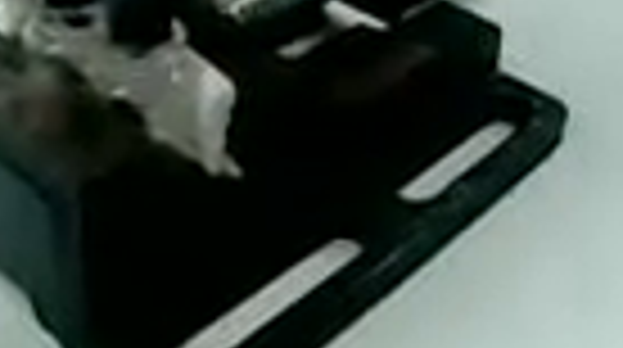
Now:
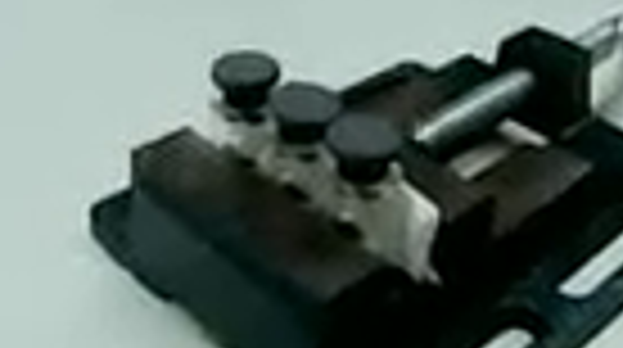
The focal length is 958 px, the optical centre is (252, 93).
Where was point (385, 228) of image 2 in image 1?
[171, 108]
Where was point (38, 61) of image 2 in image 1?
out of view
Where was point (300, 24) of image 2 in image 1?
out of view
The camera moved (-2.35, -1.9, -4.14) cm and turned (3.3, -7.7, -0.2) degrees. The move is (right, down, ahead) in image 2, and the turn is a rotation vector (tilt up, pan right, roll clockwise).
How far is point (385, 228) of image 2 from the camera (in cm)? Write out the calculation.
Match in image 1: (171, 108)
Lens distortion: small
Without the rotation = (171, 108) rotated by (-3.3, 7.7, 0.2) degrees = (300, 163)
Disparity in x = 300 - 385 = -85 px
Pixels from centre = 300 - 252 = 48 px
Depth = (focal length × move right - pixels from centre × move ahead) / disparity = (958 × (-2.35) - 48 × (-4.14)) / (-85) = (-2251.3 - (-198.72)) / (-85) = -2052.58 / (-85) = 24.1 cm
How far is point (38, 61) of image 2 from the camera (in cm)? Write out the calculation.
Match in image 1: out of view, so can't triangulate
Estimated depth ≈ 40.3 cm
